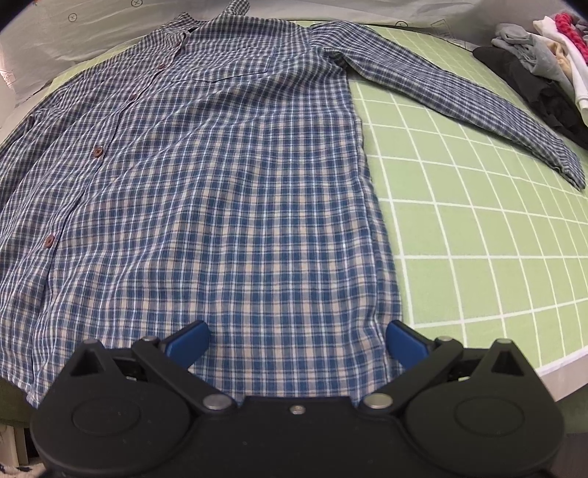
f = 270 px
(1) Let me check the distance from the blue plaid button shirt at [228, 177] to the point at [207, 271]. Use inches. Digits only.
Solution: 2.9
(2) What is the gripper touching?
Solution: The plaid shirt's lower edge, it seems
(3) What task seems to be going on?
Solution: A plaid shirt laid out flat is apparently being straightened or folded.
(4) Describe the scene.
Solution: A blue plaid button-up shirt is spread out on a light green surface with a white grid. A black gripper with blue pads is at the shirt's lower edge. A pile of other clothes or fabrics sits at the upper right, and pale plastic-like material lies along the back.
